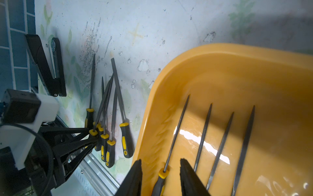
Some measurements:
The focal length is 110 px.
Q: How far is the storage box seen at (220,50) displaced sideways from the gripper fingers, in millimetres?
A: Right: 39 mm
Q: Q: lateral offset of the files seen at (220,150) from the end effector's fingertips. In millimetres, please.
A: Right: 75 mm
Q: Along the direction of approach, how far does the storage box seen at (220,50) lie ahead of the tips, in millimetres?
A: About 14 mm
Q: How far does the hand have to reach forward to get level with the files seen at (220,150), in millimetres?
A: About 33 mm
Q: Where does the storage box seen at (220,50) lie vertically with respect to the gripper's line of approach, according to the wrist camera, in millimetres?
A: Up: 83 mm
